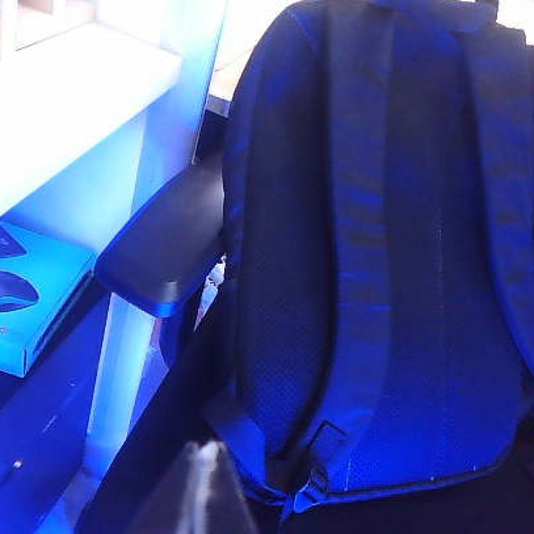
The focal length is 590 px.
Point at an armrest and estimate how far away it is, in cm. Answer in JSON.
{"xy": [159, 259], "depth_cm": 45.7}
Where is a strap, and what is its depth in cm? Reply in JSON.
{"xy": [509, 126], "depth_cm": 55.1}
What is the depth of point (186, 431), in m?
0.548
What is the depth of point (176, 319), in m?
0.671
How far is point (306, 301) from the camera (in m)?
0.489
